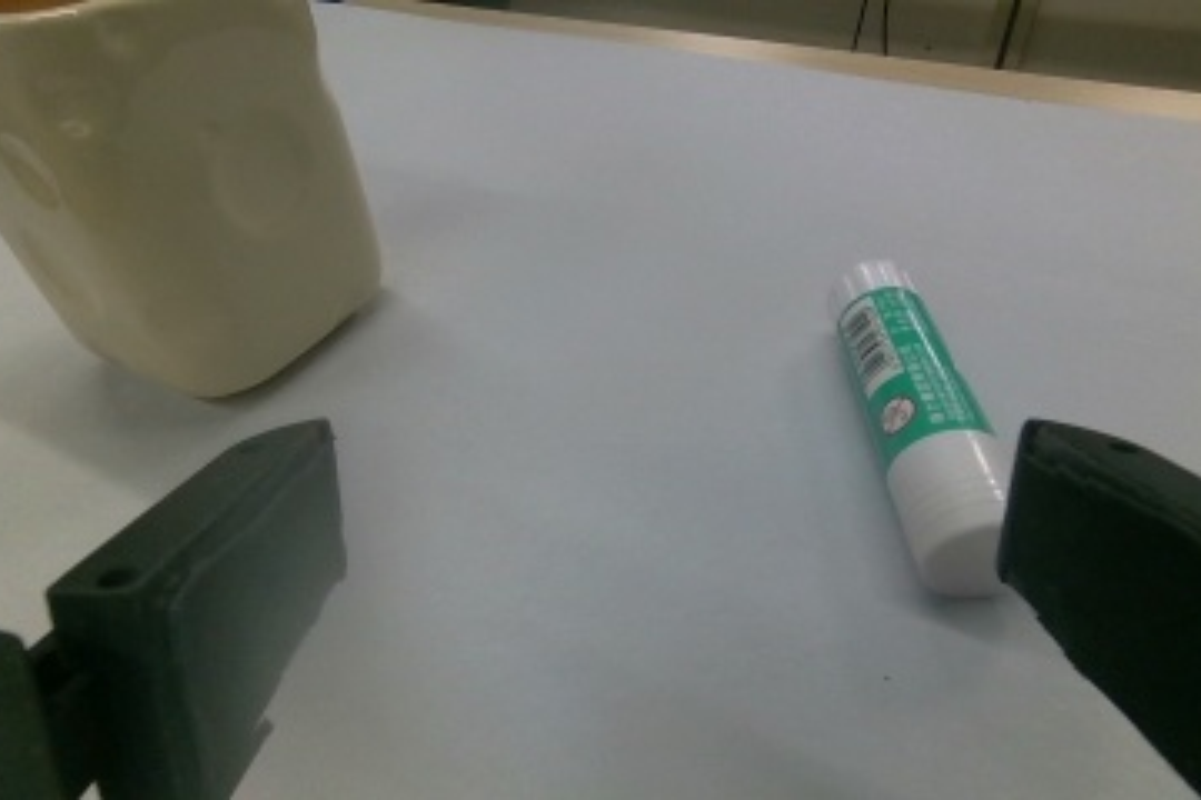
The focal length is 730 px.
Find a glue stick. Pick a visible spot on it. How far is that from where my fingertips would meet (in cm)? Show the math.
Where the fingertips would meet: pixel (660, 441), depth ≈ 11.2 cm
Glue stick: pixel (945, 461), depth ≈ 15.1 cm
Forward = object depth - fingertip depth = 15.1 - 11.2 = 3.9 cm
Right of the fingertips ≈ 6.3 cm
Down from the fingertips ≈ 0.7 cm
Total distance = sqrt(forward^2 + right^2 + down^2) = sqrt(3.9^2 + 6.3^2 + 0.7^2) = 7.4 cm
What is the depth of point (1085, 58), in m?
1.196
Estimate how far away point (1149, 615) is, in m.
0.070
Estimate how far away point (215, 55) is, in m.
0.167
